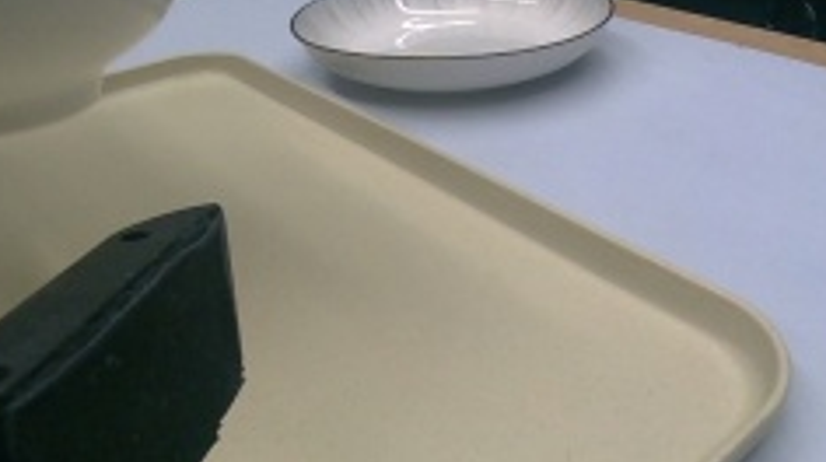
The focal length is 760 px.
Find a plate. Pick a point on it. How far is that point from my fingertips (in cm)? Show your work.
Where the fingertips would meet: pixel (580, 225), depth ≈ 11.2 cm
Plate: pixel (453, 22), depth ≈ 48.5 cm
Forward = object depth - fingertip depth = 48.5 - 11.2 = 37.3 cm
Right of the fingertips ≈ -5.1 cm
Down from the fingertips ≈ -10.7 cm
Total distance = sqrt(forward^2 + right^2 + down^2) = sqrt(37.3^2 + (-5.1)^2 + (-10.7)^2) = 39.1 cm
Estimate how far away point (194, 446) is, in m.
0.076
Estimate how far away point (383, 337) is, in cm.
22.5
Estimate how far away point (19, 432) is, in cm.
5.1
